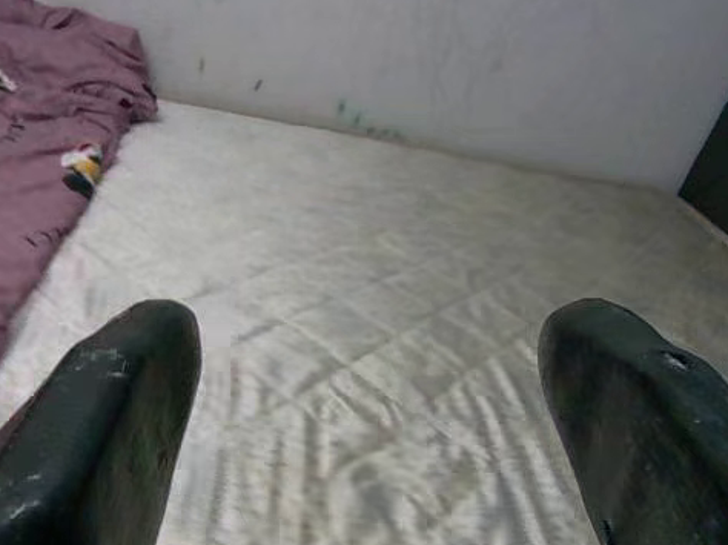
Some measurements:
- is point (174, 329) nearer to camera compared to point (538, 495)
- Yes
- Please determine how far apart point (441, 375) and point (268, 297) are. Roughly is fine. Write numbers in words.
- Twenty-three centimetres
- hey which is further back, point (82, 91) or point (268, 297)
- Point (82, 91)
- Which is the more faraway one, point (324, 218) or point (441, 375)?
- Point (324, 218)
- the depth at point (229, 341)? Roughly is fine. Write numbers in words.
- Sixty-seven centimetres
- what is distance between point (538, 495) and point (82, 91)
Roughly is fine. Write numbers in words.
- Ninety-three centimetres
- how far is it point (229, 341) to point (324, 218)
Roughly is fine. Write numbers in words.
- Thirty-five centimetres
